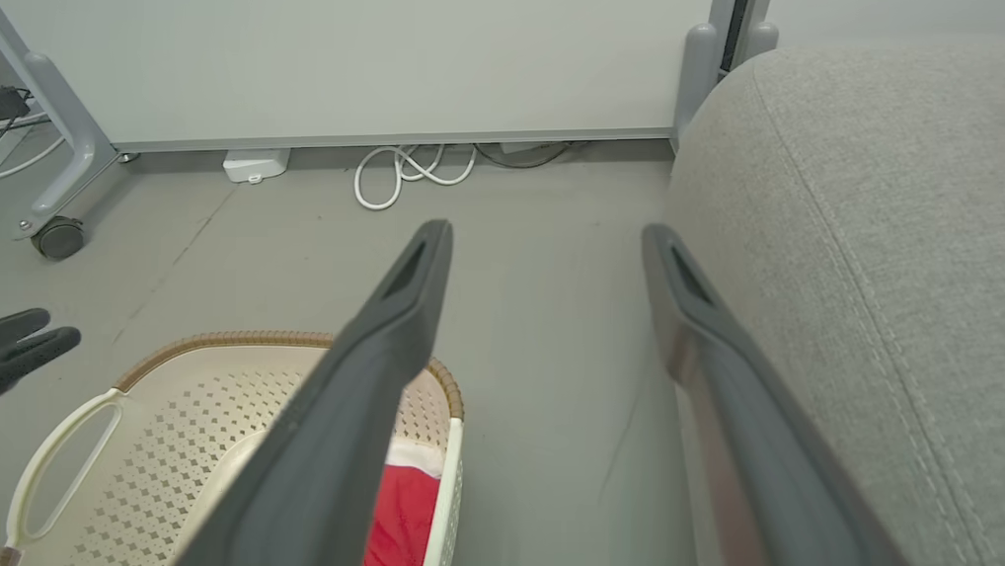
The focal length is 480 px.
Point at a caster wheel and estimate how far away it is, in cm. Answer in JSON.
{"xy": [60, 238], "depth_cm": 67.1}
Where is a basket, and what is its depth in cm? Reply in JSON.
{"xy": [195, 401], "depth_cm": 42.1}
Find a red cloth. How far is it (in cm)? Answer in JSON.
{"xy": [411, 488], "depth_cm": 35.3}
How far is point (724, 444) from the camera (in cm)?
6.4
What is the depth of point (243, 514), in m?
0.053
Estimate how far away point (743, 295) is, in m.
0.259
